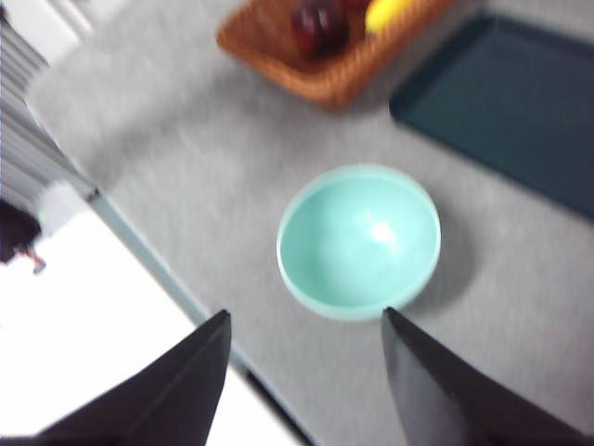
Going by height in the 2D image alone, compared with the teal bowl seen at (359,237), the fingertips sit lower.
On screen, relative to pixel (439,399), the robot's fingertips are higher.
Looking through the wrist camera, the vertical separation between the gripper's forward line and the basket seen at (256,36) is 0.096 metres up.
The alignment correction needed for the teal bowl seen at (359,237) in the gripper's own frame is 0.047 metres to the right and 0.069 metres down.
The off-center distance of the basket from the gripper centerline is 0.056 metres to the left.
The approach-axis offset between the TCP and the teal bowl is 0.222 metres.
